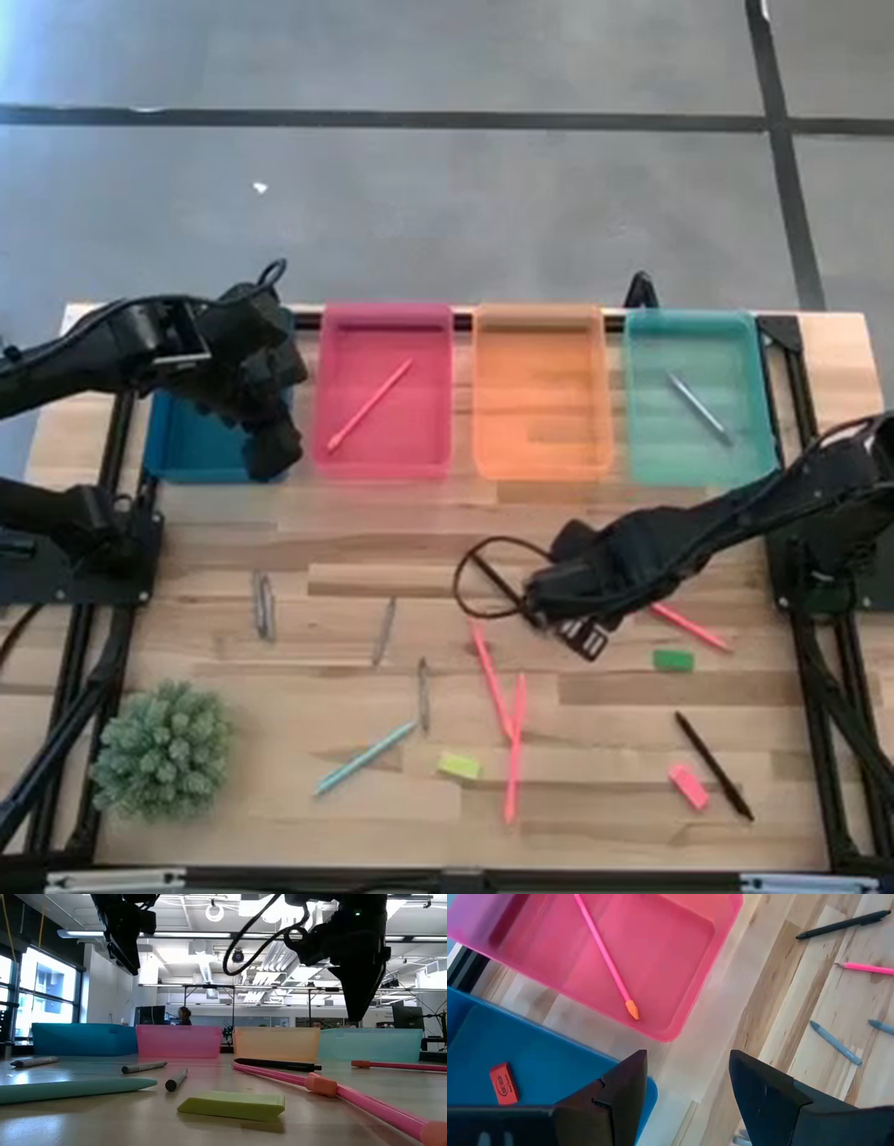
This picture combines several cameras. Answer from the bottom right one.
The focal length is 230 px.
<question>Would you say the red eraser at pixel <503, 1083> is less than 0.17 meters from the gripper's fingertips?</question>
<answer>nope</answer>
<question>Measure the gap from the fingertips to the pink pencil at pixel <611, 966>. Report lengths in metres.</question>
<answer>0.218 meters</answer>
